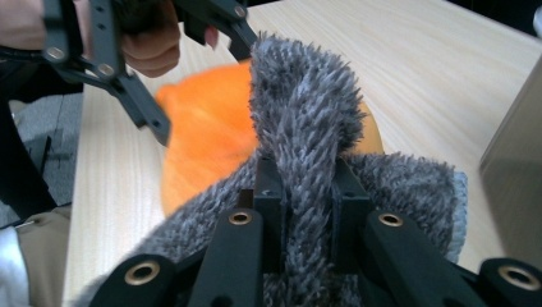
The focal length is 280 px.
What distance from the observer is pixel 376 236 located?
62 millimetres

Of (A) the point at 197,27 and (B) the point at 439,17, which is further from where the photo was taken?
(B) the point at 439,17

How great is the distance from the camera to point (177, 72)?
0.377 meters

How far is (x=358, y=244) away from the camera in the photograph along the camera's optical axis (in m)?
0.073

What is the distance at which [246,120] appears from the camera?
11.0cm

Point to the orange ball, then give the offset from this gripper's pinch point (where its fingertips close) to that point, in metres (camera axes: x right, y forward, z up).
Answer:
(205, 137), offset (-0.034, -0.005, 0.015)

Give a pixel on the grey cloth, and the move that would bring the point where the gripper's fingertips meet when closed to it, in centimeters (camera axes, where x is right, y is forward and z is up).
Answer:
[306,147], offset (0.1, -3.5, 1.0)

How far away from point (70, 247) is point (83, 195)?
0.050 meters

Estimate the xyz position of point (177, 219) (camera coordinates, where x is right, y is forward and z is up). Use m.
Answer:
(-0.030, 0.089, -0.021)

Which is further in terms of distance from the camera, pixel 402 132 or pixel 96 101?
pixel 96 101

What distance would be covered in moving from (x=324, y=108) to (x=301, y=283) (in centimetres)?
4.8

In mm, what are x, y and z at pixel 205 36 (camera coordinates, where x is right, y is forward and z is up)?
(-42, 178, 76)

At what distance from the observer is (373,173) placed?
95 mm

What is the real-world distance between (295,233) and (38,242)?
0.349m

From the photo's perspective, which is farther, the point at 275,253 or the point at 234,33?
the point at 234,33

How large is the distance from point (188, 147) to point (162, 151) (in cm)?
18.5

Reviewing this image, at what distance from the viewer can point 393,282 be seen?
53 mm

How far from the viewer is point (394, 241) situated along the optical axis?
0.060 metres

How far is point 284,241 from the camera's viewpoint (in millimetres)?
77
